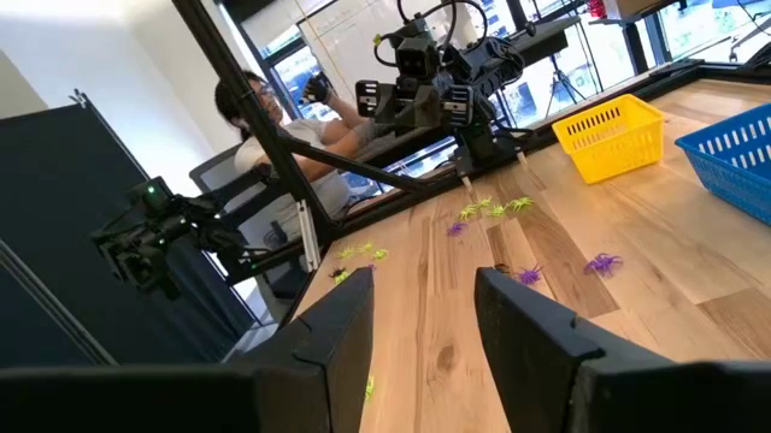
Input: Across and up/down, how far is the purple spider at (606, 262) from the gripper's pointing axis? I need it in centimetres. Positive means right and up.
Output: [+19.2, -11.5]
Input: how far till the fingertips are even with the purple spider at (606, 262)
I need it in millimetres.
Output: 236
